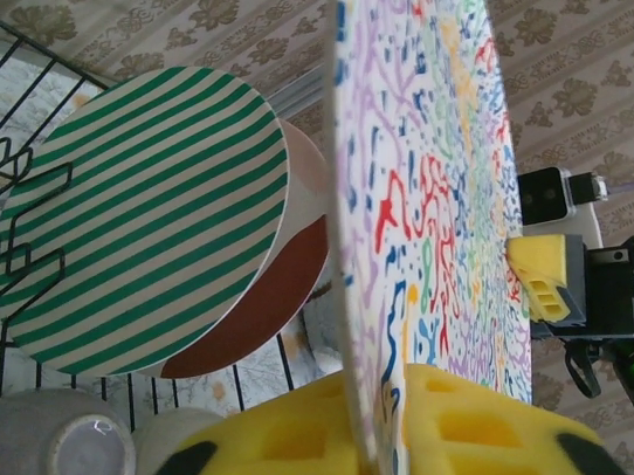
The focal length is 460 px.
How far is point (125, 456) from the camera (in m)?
0.29
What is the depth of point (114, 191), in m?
0.35
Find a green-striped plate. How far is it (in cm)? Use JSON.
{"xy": [144, 213], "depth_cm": 33.5}
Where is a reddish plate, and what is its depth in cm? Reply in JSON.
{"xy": [252, 314], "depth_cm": 35.5}
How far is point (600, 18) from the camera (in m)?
0.75
